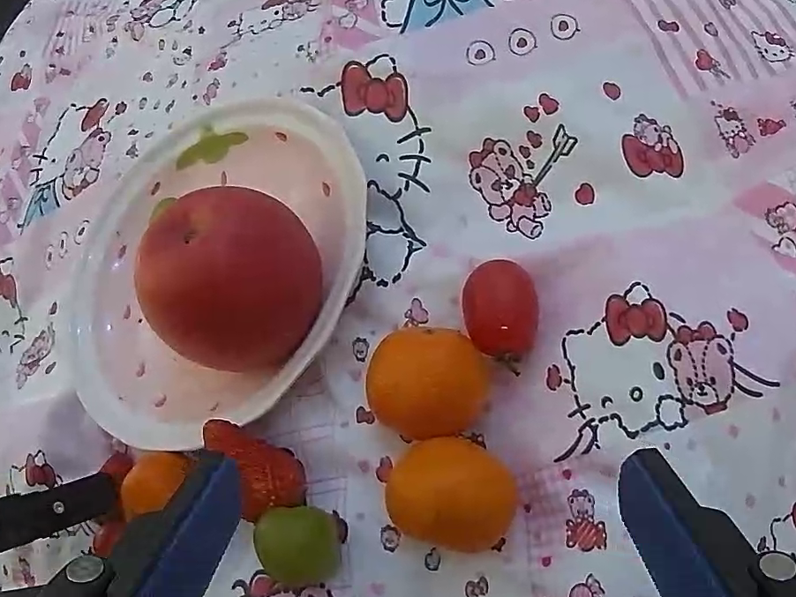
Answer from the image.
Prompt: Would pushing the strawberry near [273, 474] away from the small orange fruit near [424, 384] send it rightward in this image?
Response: no

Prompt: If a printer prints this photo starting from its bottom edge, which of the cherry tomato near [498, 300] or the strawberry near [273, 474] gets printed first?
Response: the strawberry

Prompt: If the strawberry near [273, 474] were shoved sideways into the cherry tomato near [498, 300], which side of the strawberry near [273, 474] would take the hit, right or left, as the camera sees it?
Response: right

